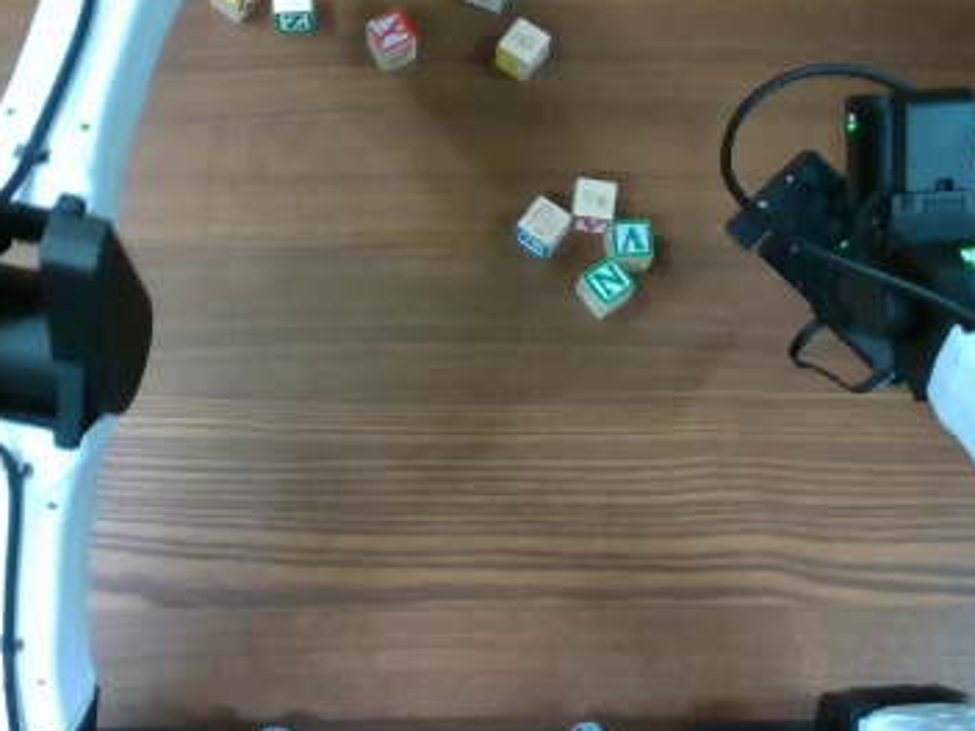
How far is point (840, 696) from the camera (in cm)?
70.5
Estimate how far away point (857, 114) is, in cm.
63.9
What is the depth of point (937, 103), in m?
0.604
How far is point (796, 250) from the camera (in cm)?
73.8
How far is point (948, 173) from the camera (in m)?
0.608
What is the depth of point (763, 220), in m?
0.764
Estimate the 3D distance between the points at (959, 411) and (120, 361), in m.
0.375
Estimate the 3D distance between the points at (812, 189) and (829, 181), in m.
0.019
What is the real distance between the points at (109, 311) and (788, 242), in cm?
40.1
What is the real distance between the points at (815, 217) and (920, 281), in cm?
17.8
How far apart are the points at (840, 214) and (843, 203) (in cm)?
0.7
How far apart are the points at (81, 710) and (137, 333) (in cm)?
23.4
